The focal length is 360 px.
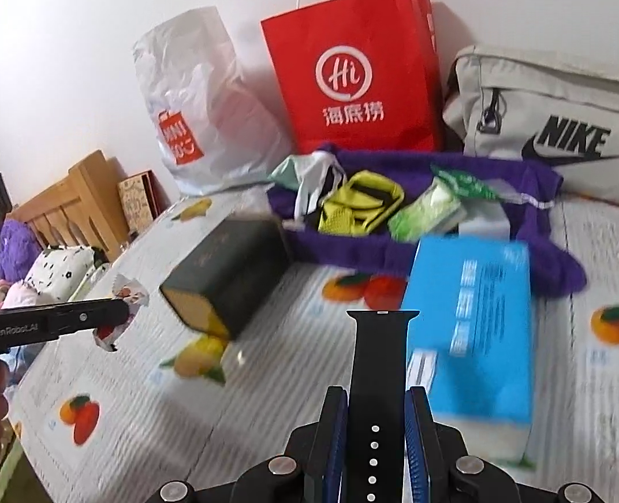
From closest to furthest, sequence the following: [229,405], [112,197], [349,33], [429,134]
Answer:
[229,405]
[349,33]
[429,134]
[112,197]

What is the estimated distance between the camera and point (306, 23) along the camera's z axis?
0.44 m

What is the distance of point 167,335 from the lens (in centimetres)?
36.3

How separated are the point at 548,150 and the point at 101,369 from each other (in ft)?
1.93

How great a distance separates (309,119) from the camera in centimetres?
54.4

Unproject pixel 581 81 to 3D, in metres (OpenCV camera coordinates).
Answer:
(0.313, -0.231, 0.308)

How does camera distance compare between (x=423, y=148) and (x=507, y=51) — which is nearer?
(x=507, y=51)

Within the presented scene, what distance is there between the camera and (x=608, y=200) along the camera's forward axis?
33.0cm

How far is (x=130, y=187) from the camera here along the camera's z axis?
3.147ft

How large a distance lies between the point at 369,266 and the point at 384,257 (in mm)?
20

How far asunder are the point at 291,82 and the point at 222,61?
0.385 ft

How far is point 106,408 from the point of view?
0.30 meters

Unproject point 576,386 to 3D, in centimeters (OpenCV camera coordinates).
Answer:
(18.2, 8.9, 18.0)

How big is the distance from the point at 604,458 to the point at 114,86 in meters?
1.16

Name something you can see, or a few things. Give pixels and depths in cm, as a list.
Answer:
- grey sling bag (571, 128): 32.3 cm
- black watch strap (375, 376): 12.5 cm

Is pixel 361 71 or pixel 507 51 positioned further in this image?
pixel 361 71

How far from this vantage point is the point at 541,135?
0.35 meters

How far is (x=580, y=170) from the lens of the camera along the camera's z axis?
0.33 meters
